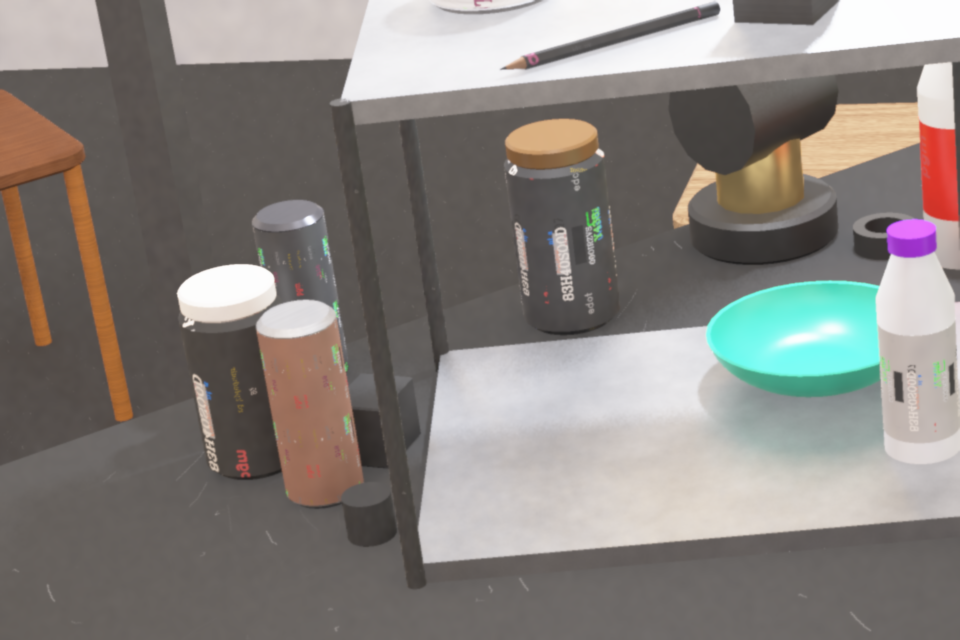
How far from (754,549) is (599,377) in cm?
25.6

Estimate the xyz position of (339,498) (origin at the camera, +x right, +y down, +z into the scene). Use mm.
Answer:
(-94, 120, 1562)

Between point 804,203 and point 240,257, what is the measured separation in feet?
8.24

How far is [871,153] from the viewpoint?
10.157ft

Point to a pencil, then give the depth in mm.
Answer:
(614,36), 1356 mm

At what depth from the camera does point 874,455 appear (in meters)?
1.51

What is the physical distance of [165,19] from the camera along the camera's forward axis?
3049 millimetres

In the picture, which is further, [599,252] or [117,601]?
[599,252]

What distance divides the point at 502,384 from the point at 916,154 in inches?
20.88

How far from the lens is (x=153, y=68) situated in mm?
3062

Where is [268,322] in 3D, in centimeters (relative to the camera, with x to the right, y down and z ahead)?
(-13.9, 0.2, 152.5)

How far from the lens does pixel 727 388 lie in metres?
1.62

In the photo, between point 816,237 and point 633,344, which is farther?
point 816,237

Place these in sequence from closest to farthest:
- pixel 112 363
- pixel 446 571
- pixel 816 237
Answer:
1. pixel 446 571
2. pixel 816 237
3. pixel 112 363

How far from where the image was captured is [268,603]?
1.46 metres

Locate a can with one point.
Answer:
[309, 402]

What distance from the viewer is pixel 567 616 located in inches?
55.32

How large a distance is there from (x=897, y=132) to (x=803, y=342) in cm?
155.4

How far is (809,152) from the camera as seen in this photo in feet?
10.26
